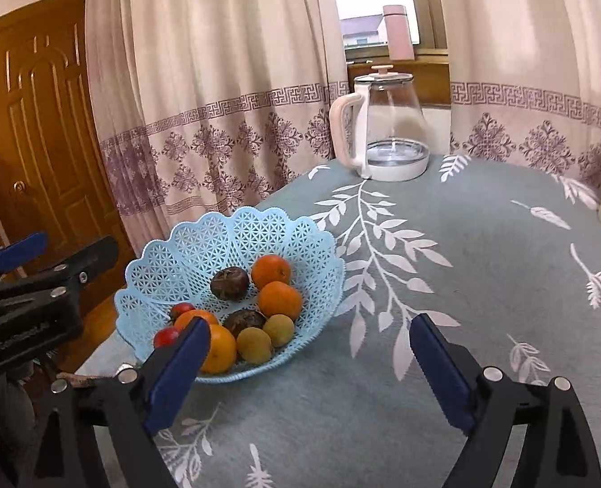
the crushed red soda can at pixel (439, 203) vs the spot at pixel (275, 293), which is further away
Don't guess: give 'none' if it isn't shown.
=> none
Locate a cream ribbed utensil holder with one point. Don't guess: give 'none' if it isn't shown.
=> none
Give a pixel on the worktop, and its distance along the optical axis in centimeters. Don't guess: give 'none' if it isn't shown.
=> (470, 224), 31.6 cm
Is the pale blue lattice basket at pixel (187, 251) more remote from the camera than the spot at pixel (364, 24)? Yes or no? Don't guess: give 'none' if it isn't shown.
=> no
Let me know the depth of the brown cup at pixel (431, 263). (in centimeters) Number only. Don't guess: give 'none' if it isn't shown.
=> none
